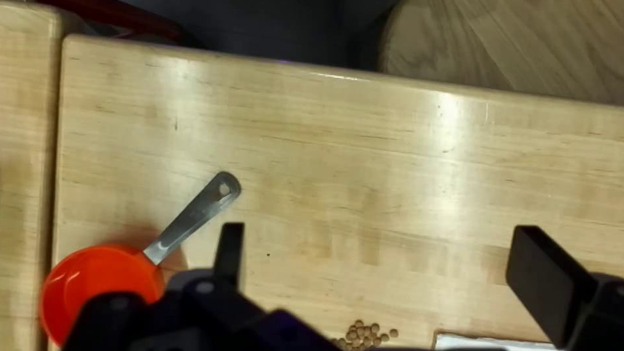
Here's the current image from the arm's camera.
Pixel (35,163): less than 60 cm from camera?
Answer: yes
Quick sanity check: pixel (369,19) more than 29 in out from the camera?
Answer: yes
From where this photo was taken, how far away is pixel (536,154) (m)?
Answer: around 0.318 m
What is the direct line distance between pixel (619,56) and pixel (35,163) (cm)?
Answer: around 62.6 cm
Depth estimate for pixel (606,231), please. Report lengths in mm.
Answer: around 324 mm
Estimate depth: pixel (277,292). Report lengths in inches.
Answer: around 13.3 in
